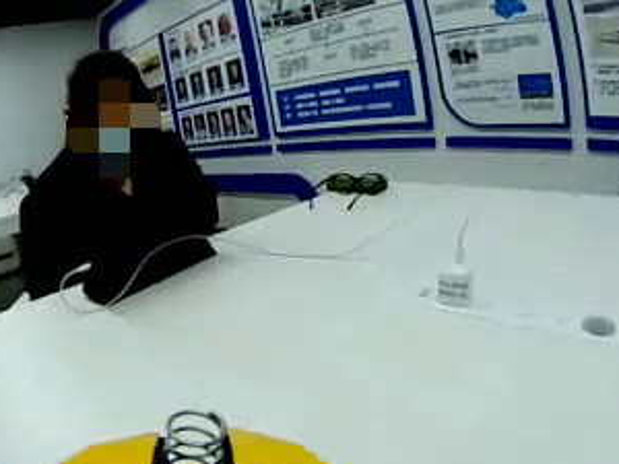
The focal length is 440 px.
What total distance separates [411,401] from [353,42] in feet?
7.765

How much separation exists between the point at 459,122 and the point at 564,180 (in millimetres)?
627

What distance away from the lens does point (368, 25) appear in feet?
7.349

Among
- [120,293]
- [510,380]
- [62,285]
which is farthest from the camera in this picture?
[62,285]

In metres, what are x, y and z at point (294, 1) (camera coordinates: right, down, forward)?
(-0.025, -1.449, 2.475)

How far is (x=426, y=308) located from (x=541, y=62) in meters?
1.815

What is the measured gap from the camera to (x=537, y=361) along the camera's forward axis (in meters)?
0.337

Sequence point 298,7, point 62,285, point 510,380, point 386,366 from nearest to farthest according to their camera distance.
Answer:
point 510,380 → point 386,366 → point 62,285 → point 298,7

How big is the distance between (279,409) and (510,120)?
2.031 metres

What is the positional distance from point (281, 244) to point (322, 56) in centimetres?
207.8

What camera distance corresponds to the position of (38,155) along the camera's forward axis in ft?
12.955

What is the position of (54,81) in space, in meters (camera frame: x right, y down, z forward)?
(-2.737, -1.718, 3.989)

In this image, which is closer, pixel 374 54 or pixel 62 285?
pixel 62 285

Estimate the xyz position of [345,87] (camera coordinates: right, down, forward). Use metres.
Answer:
(0.244, -0.849, 2.493)

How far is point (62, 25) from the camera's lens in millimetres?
3941

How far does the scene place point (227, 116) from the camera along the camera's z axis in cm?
323.1

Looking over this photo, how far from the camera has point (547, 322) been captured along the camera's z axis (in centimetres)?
39.4

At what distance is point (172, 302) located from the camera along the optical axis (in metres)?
0.552

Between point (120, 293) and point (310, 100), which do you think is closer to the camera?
point (120, 293)

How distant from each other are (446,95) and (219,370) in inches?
81.88

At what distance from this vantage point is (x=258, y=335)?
1.474 feet

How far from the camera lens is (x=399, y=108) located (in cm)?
232.2

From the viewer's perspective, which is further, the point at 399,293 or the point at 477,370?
the point at 399,293
